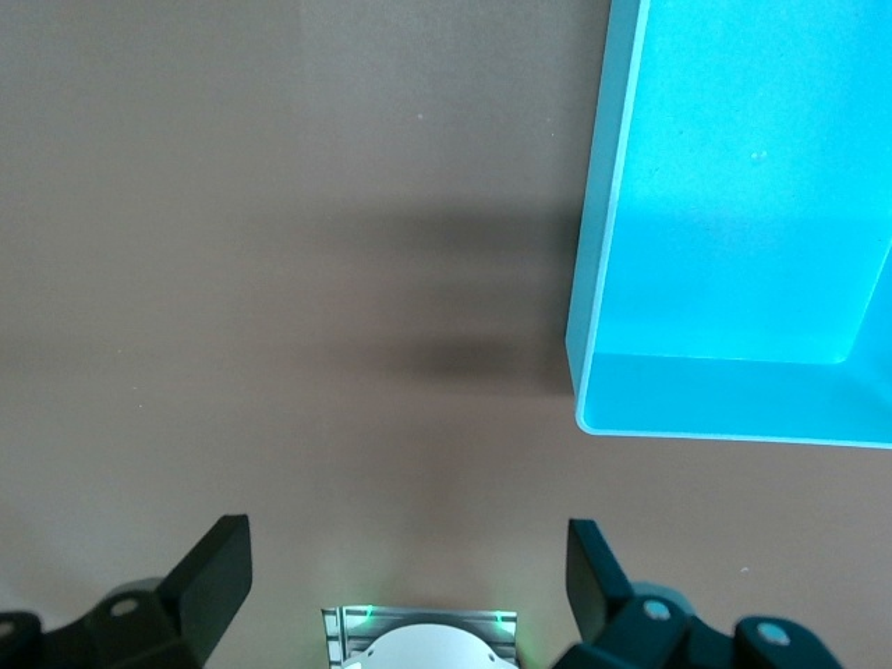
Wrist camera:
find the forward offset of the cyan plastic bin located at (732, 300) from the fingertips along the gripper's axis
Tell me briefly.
Approx. 0.241 m.
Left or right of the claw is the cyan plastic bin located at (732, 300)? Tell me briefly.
Looks like right.
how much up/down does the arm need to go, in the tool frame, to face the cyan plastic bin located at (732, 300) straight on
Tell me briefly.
Estimate: 0.059 m up.
